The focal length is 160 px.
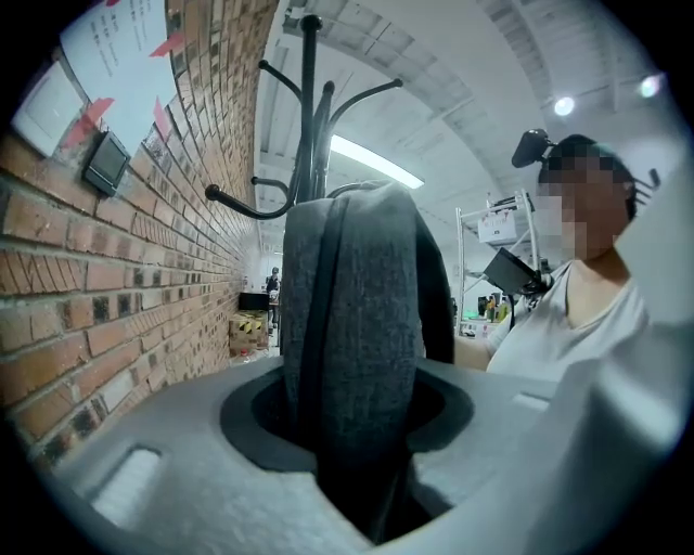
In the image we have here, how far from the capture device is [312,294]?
0.076 meters

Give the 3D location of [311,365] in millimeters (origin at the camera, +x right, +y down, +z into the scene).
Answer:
(-17, 43, 72)

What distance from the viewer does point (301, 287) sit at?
7.6 cm

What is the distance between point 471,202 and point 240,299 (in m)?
4.069

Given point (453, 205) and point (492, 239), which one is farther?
point (453, 205)

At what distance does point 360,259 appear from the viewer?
7.7cm

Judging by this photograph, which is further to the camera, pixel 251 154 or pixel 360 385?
pixel 251 154

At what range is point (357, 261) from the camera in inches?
3.02

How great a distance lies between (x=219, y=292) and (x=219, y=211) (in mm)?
602

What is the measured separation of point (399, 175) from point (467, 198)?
1758 mm

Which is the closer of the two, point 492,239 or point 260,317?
point 492,239

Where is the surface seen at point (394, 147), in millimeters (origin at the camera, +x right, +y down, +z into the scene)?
(548, -1527, 1614)

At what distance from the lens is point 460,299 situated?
4.078 ft

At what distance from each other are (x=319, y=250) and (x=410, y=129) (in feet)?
6.733

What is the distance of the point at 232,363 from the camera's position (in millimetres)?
1315

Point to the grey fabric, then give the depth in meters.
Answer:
(352, 325), 0.074 meters

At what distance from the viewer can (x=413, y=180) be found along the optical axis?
5.331ft

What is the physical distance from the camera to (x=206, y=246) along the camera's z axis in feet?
2.293
